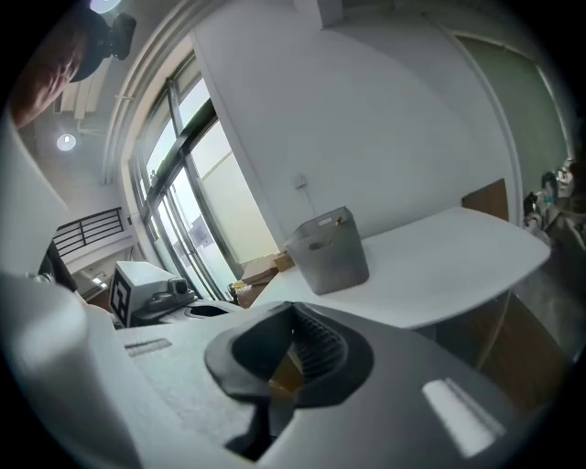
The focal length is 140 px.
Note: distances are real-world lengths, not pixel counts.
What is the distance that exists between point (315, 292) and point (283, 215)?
68.6 centimetres

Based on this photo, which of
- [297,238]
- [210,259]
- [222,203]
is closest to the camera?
[297,238]

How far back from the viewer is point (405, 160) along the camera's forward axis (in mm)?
689

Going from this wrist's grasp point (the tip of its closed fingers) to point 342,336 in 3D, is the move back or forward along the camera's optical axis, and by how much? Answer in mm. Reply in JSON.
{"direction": "back", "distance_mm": 52}

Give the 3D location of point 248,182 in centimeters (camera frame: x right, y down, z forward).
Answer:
(-36.0, -41.1, 104.6)

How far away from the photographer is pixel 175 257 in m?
2.46

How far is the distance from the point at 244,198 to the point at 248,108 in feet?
3.03

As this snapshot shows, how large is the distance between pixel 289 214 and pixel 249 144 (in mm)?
664

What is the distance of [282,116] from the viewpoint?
2.736 ft

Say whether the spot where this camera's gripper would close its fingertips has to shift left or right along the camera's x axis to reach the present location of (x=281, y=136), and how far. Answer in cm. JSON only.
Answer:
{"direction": "left", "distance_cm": 7.9}

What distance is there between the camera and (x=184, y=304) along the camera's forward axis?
0.14 meters

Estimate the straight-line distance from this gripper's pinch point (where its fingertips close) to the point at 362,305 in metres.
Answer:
0.38

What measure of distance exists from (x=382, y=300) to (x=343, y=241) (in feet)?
0.71

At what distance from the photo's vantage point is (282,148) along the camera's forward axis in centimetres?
90.9

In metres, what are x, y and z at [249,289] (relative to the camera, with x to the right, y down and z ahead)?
(-0.341, 0.431, 1.008)

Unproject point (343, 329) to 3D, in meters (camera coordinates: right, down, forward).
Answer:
(0.026, 0.049, 0.060)

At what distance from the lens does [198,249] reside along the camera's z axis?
2.10m

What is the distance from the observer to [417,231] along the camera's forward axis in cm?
56.0

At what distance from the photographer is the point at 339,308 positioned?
40.5 cm

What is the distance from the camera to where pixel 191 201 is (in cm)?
182.7

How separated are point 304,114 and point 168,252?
3455 mm

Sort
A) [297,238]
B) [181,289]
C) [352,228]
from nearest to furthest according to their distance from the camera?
1. [181,289]
2. [352,228]
3. [297,238]

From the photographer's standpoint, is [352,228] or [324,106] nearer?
[352,228]

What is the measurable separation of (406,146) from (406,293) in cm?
91.3

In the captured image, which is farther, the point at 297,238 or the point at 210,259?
the point at 210,259

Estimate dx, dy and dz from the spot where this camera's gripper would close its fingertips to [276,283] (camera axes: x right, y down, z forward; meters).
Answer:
(-0.096, 0.244, 0.688)

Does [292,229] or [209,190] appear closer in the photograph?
[292,229]
